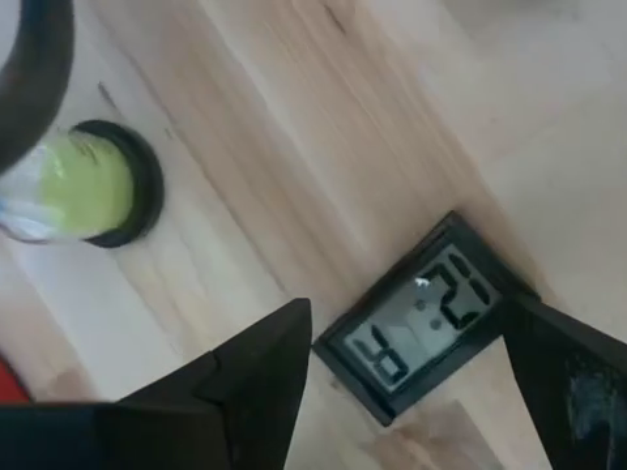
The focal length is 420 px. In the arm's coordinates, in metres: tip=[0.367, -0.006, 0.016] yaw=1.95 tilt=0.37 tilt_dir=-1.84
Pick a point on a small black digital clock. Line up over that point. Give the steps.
Small black digital clock: pixel (421, 324)
Where the gripper would land: (426, 294)
Error right in the image ~ -0.002 m
Error up in the image ~ -0.010 m
Image right, in the arm's axes = (cos(yaw), sin(yaw)) = (cos(1.95), sin(1.95)) = (-0.370, 0.929)
Image up, in the arm's axes = (-sin(yaw), cos(yaw)) = (-0.929, -0.370)
Move = error right * image right + error up * image up = -0.002 * (-0.370, 0.929) + (-0.010) * (-0.929, -0.370) = (0.010, 0.002) m
Target = tip + move = (0.367, -0.006) + (0.010, 0.002) = (0.377, -0.004) m
Distance to move = sqrt(0.010**2 + 0.002**2) = 0.010 m
Already lined up (within 0.02 m)? 0.010 < 0.02, so yes
